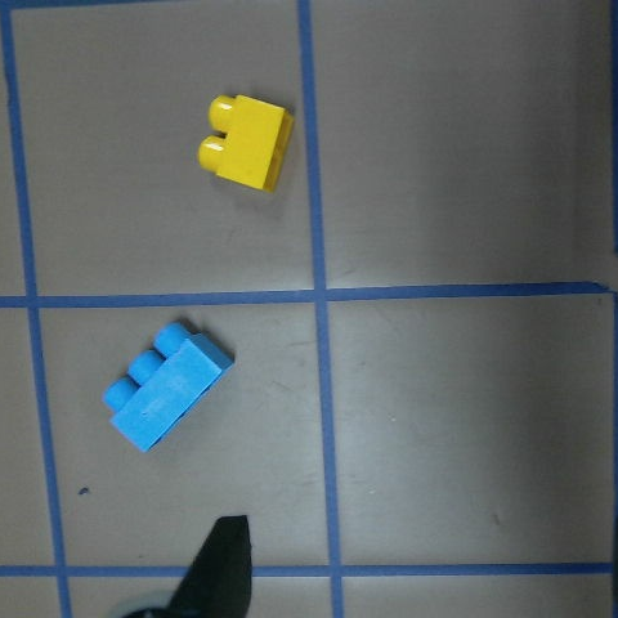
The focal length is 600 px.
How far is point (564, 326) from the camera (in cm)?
48.1
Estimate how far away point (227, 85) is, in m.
0.469
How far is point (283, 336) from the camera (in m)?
0.489
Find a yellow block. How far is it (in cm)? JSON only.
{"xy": [255, 128], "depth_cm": 44.0}
